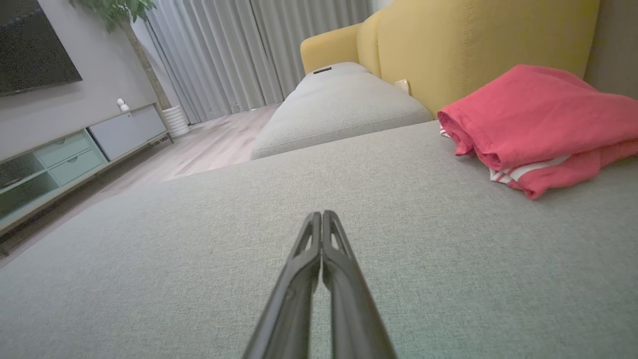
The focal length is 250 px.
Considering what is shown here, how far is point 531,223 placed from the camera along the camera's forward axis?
0.20 meters

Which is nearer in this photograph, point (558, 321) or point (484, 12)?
point (558, 321)

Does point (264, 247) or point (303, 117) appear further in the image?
point (303, 117)

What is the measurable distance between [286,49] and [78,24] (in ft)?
7.54

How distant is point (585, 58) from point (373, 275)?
2.402ft

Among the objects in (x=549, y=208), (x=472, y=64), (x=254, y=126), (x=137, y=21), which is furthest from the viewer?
(x=137, y=21)

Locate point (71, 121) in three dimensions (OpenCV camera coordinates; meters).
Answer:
(-2.297, -0.720, 2.173)

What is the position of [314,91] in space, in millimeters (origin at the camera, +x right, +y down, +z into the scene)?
(-23, -502, 1142)

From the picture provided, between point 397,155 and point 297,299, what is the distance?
0.31 m

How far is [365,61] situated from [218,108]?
9.013 feet

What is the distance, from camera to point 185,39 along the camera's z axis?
3.39 meters

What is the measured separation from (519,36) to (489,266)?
57.7 centimetres

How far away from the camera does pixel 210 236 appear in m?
0.28

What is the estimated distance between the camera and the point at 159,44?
3426 millimetres

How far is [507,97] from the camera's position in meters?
0.27

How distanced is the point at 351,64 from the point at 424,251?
223.1 cm

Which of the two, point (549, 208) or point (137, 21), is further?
point (137, 21)

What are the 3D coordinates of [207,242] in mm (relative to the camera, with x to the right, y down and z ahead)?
(-128, 50, 278)

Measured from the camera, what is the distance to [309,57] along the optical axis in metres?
2.70

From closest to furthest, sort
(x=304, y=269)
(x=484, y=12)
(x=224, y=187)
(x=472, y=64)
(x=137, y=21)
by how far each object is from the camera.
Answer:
(x=304, y=269) < (x=224, y=187) < (x=484, y=12) < (x=472, y=64) < (x=137, y=21)

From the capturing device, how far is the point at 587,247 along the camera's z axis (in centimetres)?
16.9

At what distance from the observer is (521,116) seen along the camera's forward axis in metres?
0.25

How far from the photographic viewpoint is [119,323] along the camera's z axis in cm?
22.0
